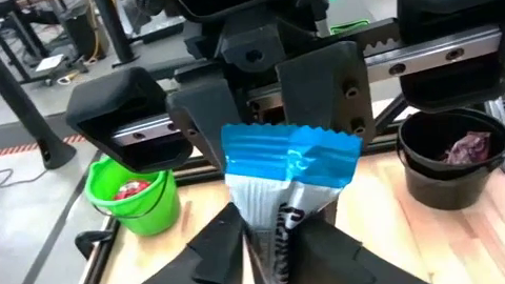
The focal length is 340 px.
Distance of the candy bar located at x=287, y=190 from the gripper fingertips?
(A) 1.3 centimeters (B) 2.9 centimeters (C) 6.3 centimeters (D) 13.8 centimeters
B
